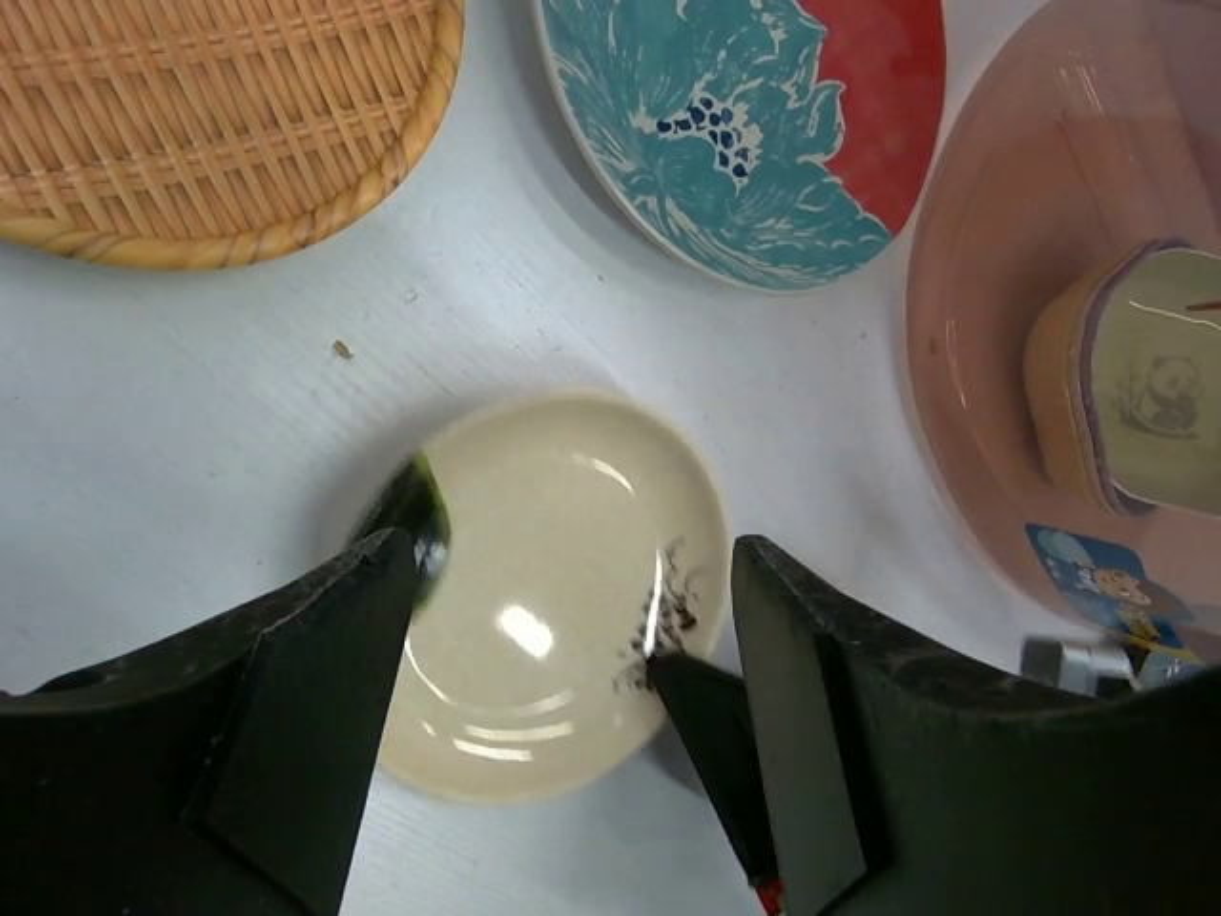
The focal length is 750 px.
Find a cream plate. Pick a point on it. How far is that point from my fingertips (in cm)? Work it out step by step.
Where the fingertips would meet: at (569, 549), depth ~ 14.9 cm
Cream plate: at (544, 603), depth ~ 28.3 cm
Ahead = object depth - fingertip depth = 28.3 - 14.9 = 13.4 cm
Right of the fingertips ~ -1.4 cm
Down from the fingertips ~ 3.6 cm
Distance = sqrt(ahead**2 + right**2 + down**2) = sqrt(13.4**2 + (-1.4)**2 + 3.6**2) = 13.9 cm
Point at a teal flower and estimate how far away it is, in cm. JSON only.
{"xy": [762, 115], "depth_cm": 30.9}
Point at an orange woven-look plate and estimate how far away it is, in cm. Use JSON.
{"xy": [208, 115], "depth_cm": 20.4}
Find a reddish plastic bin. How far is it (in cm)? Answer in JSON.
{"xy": [993, 249], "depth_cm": 41.4}
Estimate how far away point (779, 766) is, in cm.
11.0
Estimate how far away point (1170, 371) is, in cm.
43.9
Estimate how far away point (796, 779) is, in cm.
10.0
